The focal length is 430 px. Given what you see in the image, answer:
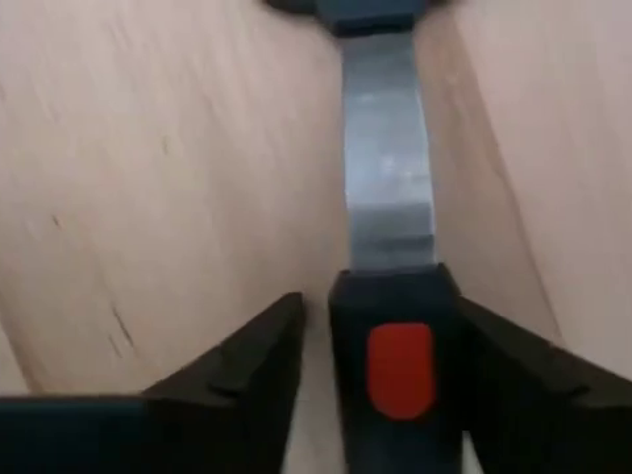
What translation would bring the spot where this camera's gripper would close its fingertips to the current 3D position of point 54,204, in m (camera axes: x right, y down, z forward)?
(-0.080, -0.028, 0.000)

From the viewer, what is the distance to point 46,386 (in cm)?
11.3

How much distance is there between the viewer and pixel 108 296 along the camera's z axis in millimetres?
110

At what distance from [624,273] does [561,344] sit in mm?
23

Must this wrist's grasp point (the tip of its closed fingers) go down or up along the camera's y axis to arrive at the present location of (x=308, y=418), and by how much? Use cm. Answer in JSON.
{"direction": "down", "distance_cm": 2.6}

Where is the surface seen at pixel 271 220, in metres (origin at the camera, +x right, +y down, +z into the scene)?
(-0.011, -0.004, 0.106)

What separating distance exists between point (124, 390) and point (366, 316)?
0.07 meters

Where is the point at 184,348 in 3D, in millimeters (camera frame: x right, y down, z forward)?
(-33, 28, 109)

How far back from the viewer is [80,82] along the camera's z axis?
0.11 m

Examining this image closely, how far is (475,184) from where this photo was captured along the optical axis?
0.10 meters

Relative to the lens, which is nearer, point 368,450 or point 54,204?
point 368,450

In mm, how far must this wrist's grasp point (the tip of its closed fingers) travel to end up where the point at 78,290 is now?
75

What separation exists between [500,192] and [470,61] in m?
0.03

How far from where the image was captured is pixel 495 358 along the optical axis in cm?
7.2

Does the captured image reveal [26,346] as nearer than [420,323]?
No

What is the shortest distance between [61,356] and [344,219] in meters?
0.08

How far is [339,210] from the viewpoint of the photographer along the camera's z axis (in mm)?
105

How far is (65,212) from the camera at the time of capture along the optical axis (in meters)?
0.11

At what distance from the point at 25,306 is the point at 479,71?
12.8cm

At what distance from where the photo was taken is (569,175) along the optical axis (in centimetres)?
10.1

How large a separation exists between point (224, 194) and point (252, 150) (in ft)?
0.04

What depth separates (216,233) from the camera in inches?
4.21

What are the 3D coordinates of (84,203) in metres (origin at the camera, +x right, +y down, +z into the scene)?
(-0.058, -0.008, 0.109)

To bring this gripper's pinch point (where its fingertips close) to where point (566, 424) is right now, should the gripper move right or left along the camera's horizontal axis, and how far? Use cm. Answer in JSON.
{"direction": "right", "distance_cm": 1.8}
